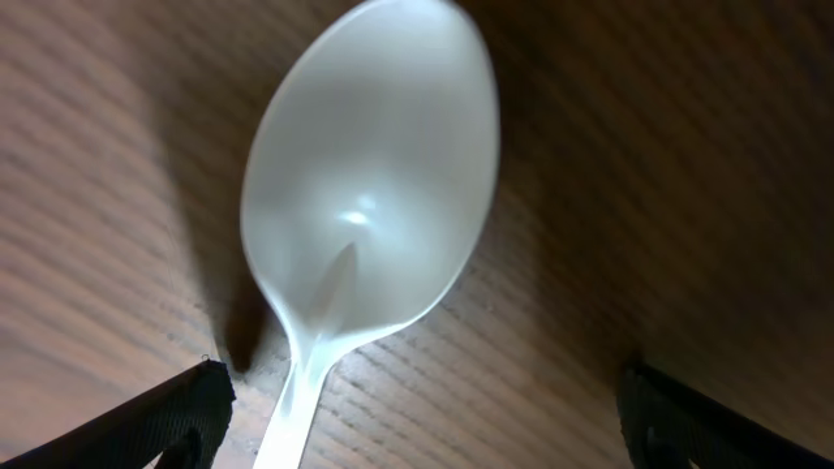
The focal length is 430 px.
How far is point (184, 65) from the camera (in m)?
0.07
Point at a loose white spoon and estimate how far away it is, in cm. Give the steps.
Location: (372, 196)
Edges: (241, 234), (480, 234)
Size in the image = 480 - 241 = 239 px
Physical size ≈ 4.0 cm
Distance = focal length × physical size / size in the image = 430 × 4.0 / 239 = 7.2 cm
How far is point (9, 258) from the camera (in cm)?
8.7
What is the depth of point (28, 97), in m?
0.07
